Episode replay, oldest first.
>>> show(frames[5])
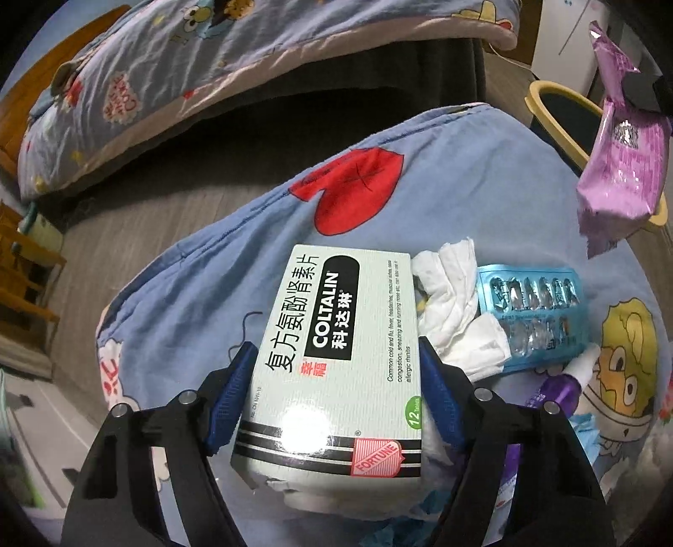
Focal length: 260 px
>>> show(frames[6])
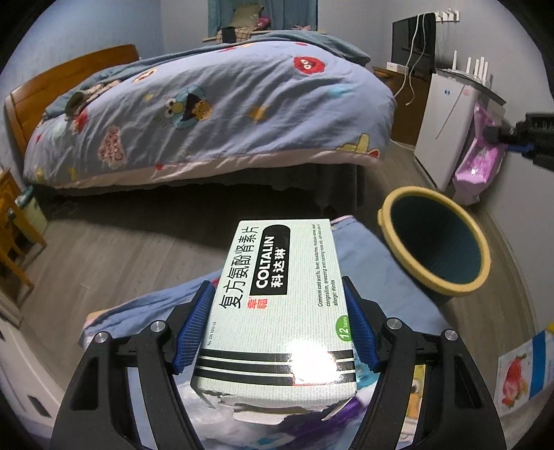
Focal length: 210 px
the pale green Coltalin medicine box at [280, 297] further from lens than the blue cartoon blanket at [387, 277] No.
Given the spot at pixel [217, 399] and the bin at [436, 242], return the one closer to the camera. spot at pixel [217, 399]
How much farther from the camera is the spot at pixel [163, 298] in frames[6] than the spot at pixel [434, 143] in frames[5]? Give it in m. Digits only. 0.064
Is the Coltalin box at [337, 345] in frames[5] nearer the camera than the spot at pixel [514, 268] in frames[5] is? Yes.
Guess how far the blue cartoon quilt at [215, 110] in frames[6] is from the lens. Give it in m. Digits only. 0.449
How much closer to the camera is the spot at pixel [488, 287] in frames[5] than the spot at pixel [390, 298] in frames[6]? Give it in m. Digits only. 0.122
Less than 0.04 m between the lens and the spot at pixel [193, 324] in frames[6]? No.
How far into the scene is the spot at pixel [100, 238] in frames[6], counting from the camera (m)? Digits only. 0.658
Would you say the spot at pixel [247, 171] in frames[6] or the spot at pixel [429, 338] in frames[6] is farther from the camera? spot at pixel [247, 171] in frames[6]
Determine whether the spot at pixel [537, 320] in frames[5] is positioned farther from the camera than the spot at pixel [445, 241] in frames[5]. No.
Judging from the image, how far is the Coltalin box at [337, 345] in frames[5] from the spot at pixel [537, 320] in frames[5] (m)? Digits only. 0.129
